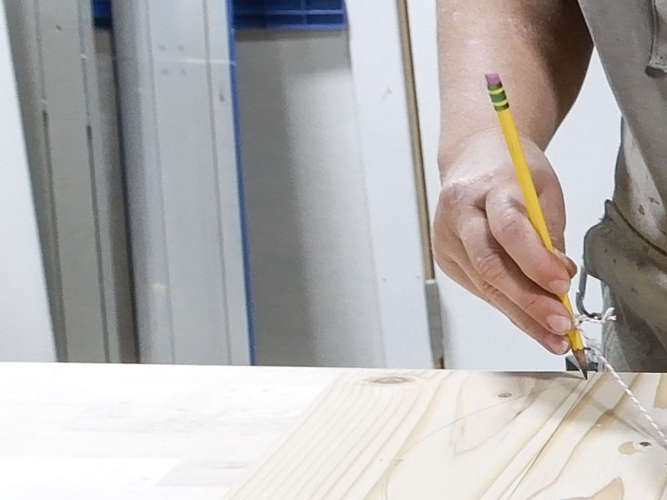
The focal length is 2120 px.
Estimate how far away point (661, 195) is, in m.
1.251
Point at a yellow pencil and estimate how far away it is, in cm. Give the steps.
Location: (530, 196)
Edge pixels: (491, 74), (585, 377)
Size in the image = sqrt((585 - 491)^2 + (377 - 74)^2) = 317 px
Physical size ≈ 17.0 cm
Distance from the camera = focal length * physical size / size in the image = 2120 * 17.0 / 317 = 113.7 cm
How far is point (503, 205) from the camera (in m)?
1.161
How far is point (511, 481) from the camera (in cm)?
104.3
